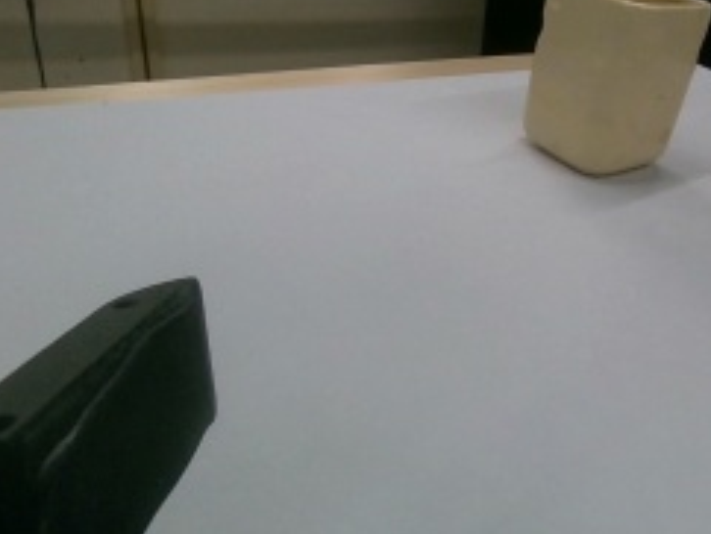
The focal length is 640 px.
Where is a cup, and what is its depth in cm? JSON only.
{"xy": [624, 27], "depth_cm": 36.3}
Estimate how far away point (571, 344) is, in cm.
27.1
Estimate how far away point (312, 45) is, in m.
1.65
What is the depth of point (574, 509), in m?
0.20
